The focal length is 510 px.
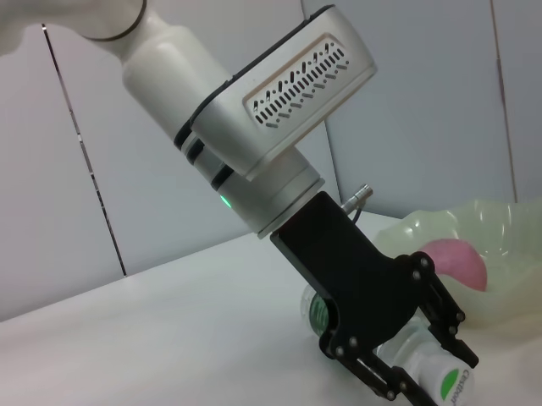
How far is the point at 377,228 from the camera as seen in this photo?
0.770 meters

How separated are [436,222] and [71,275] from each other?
542mm

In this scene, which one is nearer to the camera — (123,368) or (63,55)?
(123,368)

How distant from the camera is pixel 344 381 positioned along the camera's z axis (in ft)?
1.358

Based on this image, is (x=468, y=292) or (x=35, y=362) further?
(x=35, y=362)

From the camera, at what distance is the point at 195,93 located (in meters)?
0.322

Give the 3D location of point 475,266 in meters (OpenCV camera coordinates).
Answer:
(0.179, 0.056, 0.466)

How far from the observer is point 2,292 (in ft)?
2.459

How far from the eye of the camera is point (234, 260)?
0.773m

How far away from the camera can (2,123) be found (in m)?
0.718

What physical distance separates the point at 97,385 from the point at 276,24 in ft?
2.076

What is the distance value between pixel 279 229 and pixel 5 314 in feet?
1.990

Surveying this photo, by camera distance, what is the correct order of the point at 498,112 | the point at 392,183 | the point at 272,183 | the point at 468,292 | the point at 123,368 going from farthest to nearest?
the point at 392,183
the point at 498,112
the point at 123,368
the point at 468,292
the point at 272,183

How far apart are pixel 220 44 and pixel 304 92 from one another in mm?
603

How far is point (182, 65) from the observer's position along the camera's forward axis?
32.5 cm

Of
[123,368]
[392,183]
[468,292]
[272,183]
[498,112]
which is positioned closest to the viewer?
[272,183]

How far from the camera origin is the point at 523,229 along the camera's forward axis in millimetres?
554

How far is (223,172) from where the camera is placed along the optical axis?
32.6 cm

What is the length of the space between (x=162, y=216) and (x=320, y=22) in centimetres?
60.4

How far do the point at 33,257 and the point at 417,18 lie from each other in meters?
0.630

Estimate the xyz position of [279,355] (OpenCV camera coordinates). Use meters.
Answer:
(0.002, 0.140, 0.474)

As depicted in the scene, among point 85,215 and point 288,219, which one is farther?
point 85,215

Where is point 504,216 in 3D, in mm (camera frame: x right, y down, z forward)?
(253, 13, 575)
